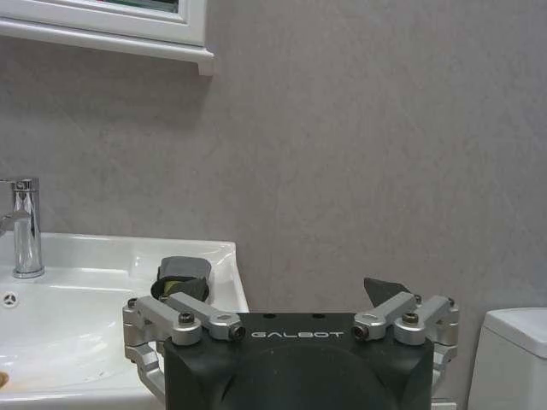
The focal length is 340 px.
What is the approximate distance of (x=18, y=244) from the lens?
0.632m

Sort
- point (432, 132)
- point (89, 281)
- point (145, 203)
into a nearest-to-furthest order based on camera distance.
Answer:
1. point (89, 281)
2. point (145, 203)
3. point (432, 132)

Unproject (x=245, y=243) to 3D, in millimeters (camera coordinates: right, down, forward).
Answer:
(-54, 85, 792)

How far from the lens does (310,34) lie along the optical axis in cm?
75.2

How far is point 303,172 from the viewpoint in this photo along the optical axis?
79.1 cm

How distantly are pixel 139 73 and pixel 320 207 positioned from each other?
503 millimetres

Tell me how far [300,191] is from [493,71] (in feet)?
1.914

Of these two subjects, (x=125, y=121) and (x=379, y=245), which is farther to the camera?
(x=379, y=245)

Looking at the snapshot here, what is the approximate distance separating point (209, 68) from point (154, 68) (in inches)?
4.99

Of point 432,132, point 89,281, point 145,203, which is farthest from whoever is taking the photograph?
point 432,132

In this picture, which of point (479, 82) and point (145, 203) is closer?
point (145, 203)

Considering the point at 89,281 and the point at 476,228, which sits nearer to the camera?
the point at 89,281

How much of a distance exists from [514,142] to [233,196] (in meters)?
0.749

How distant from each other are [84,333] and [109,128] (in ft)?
1.358

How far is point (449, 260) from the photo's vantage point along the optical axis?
88.2cm

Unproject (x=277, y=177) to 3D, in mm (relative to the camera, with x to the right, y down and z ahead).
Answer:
(21, -70, 782)

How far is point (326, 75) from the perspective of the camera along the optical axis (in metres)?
0.769

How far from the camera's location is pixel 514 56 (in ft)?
2.748

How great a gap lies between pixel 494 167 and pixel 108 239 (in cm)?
97.1

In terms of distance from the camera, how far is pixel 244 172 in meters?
0.769

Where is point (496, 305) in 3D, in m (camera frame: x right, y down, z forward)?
(0.638, 0.275, 0.922)

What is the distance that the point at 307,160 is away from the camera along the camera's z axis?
2.585 feet

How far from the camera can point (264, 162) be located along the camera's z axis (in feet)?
2.537
